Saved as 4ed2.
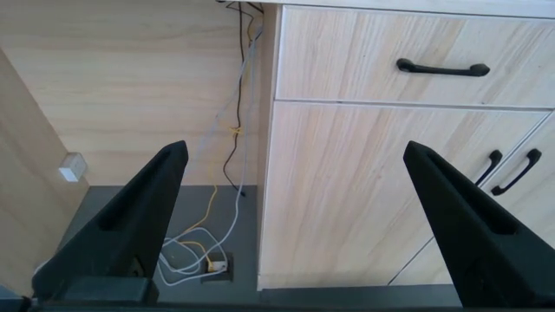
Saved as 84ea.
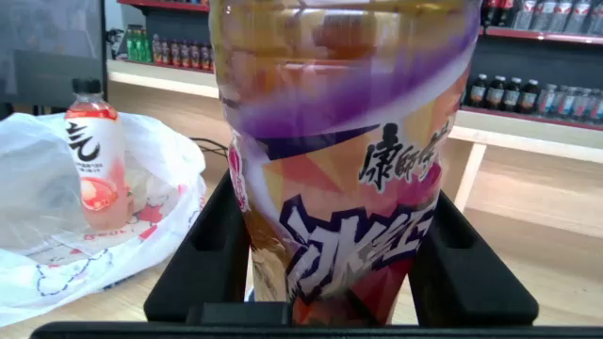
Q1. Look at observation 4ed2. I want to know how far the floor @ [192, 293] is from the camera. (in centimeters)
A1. 103.4cm

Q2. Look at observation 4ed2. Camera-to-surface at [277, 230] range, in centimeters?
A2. 69.1cm

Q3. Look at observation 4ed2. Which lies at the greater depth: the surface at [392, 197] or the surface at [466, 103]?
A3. The surface at [392, 197]

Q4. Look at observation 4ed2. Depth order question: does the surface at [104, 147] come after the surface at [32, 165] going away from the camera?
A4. Yes

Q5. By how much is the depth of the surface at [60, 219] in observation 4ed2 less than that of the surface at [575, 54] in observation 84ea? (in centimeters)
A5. 42.7cm

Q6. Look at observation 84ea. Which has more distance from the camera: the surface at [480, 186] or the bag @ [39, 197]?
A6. The surface at [480, 186]

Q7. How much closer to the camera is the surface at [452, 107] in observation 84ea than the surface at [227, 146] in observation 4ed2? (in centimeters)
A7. 107.5cm

